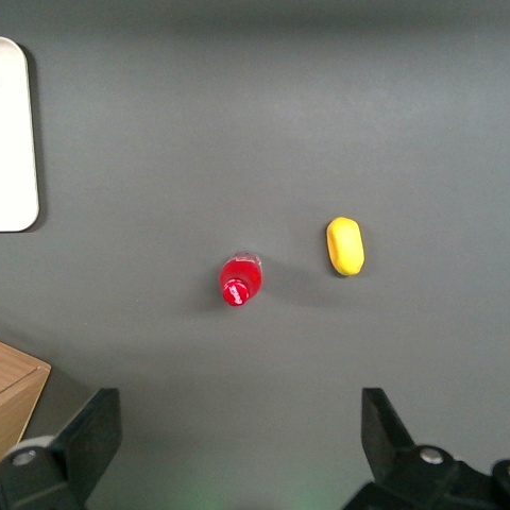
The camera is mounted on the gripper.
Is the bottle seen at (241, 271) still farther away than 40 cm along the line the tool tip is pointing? no
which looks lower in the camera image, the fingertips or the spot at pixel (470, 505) the spot at pixel (470, 505)
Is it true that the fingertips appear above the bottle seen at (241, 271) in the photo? no
